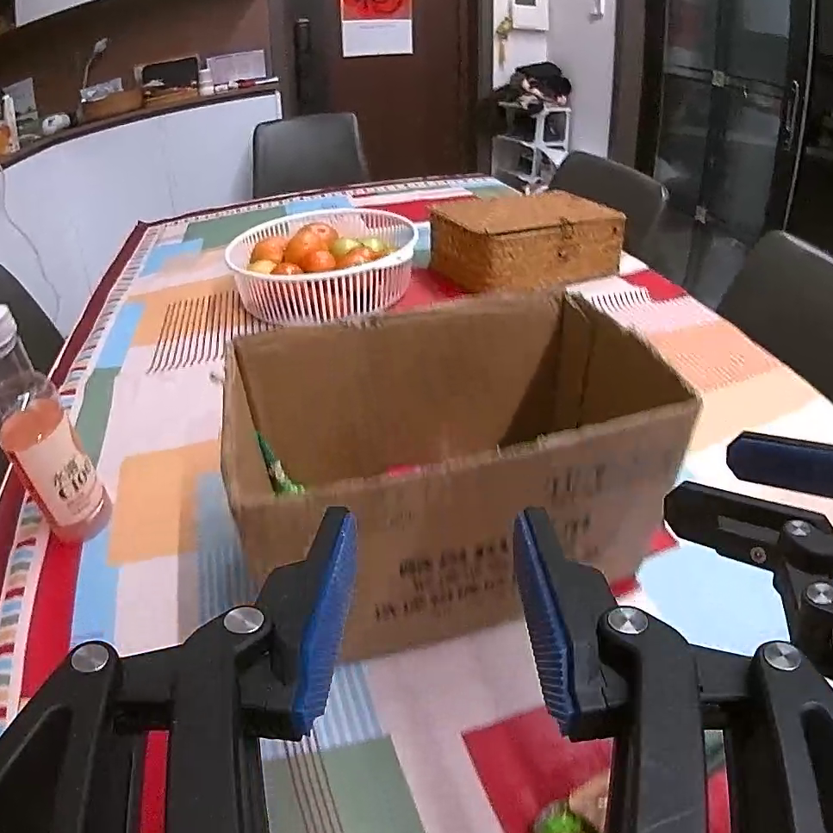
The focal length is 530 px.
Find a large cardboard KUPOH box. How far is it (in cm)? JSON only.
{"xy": [510, 402], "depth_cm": 39.4}
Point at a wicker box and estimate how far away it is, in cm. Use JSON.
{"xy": [549, 239], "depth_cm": 65.6}
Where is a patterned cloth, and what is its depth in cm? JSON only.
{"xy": [414, 791], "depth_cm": 22.3}
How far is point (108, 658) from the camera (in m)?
0.064
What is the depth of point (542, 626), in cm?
8.9
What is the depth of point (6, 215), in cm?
110.1
